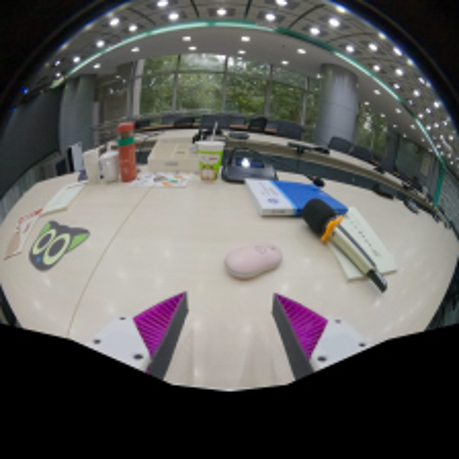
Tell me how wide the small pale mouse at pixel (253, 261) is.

46 mm

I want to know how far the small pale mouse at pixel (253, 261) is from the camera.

274 mm

